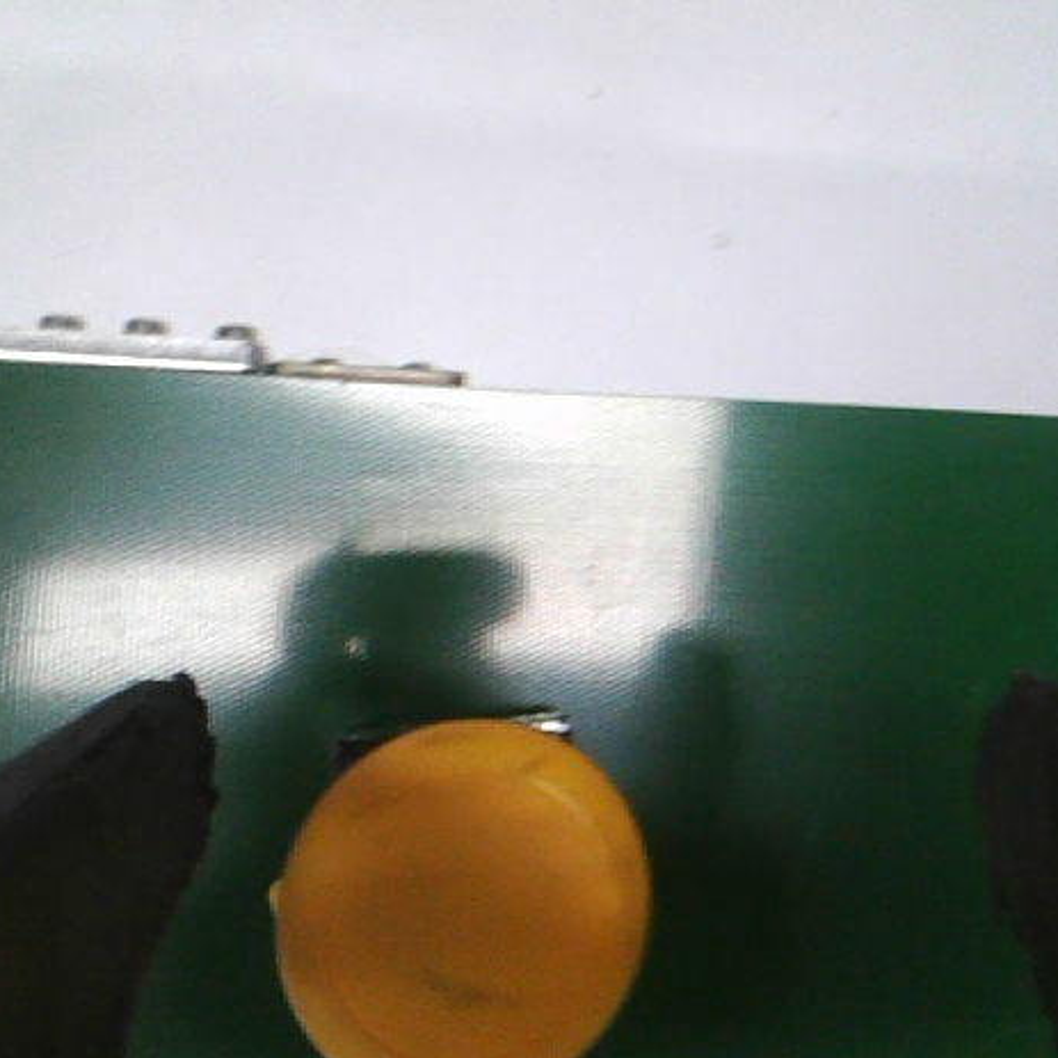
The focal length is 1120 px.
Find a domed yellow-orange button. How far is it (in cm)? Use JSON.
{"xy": [465, 903], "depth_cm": 12.1}
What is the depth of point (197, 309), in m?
0.255
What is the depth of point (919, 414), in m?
0.203
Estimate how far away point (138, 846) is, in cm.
8.9
